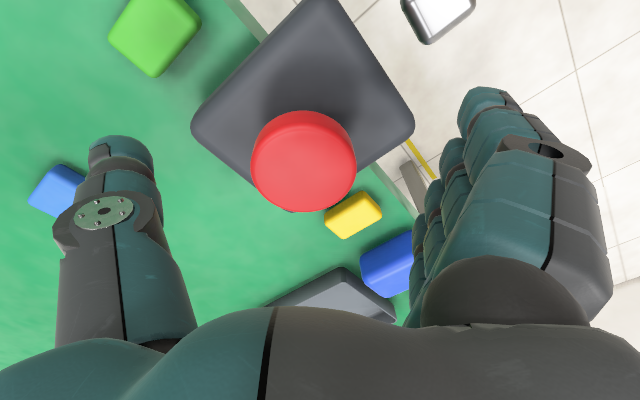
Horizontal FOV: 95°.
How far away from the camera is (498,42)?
0.931 metres

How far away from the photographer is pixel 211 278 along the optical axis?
0.431 meters

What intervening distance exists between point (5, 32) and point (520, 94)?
4.198 feet

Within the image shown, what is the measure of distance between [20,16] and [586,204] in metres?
0.348

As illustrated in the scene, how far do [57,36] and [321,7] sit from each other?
208 millimetres

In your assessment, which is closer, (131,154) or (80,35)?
(131,154)

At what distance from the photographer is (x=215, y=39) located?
23.2 centimetres

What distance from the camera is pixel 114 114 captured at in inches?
10.54

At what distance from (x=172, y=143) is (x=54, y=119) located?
10.1cm

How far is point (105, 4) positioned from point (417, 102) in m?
0.995

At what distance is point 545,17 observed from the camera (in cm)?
89.2

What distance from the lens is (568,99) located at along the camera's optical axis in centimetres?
106.2

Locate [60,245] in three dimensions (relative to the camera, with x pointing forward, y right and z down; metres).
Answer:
(0.096, -0.085, 0.015)

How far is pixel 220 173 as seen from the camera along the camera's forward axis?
31.3 centimetres

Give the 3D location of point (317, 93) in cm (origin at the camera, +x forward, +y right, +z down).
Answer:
(21.2, -0.2, -7.7)

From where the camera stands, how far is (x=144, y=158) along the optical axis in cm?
15.2

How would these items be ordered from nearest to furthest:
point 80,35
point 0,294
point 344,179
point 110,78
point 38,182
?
point 344,179 → point 80,35 → point 110,78 → point 38,182 → point 0,294

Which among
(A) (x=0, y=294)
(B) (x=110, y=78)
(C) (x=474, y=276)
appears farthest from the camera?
(A) (x=0, y=294)

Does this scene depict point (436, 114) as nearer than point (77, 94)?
No

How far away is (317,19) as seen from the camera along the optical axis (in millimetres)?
184

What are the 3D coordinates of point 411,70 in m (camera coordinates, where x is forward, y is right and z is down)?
(0.976, 0.304, -0.430)

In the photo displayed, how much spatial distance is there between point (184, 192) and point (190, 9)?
0.183 meters

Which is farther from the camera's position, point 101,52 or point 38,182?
point 38,182
